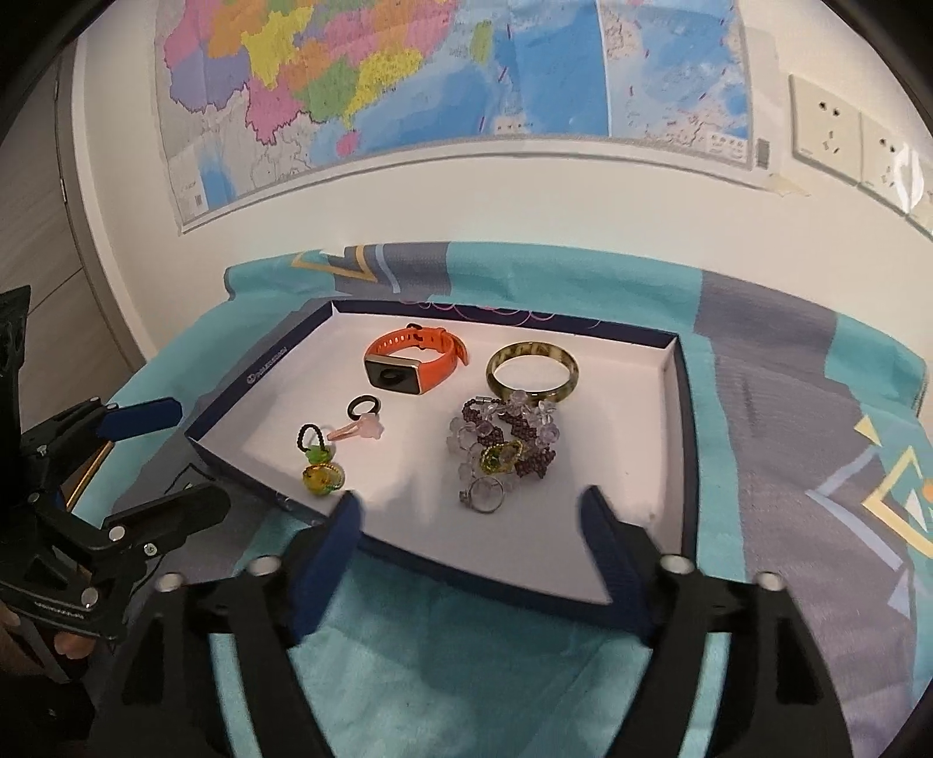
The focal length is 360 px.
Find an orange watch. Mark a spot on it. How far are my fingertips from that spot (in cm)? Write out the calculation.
Where the fingertips would meet: at (471, 501), depth ≈ 12.9 cm
Orange watch: at (407, 364), depth ≈ 22.7 cm
Ahead = object depth − fingertip depth = 22.7 − 12.9 = 9.8 cm
Right of the fingertips ≈ -4.0 cm
Down from the fingertips ≈ -6.2 cm
Distance = √(ahead² + right² + down²) = √(9.8² + (-4.0)² + (-6.2)²) = 12.3 cm
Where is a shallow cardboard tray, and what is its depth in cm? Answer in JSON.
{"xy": [674, 408], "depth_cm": 19.2}
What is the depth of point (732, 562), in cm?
12.6
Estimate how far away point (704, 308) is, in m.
0.275
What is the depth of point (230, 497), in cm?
19.0
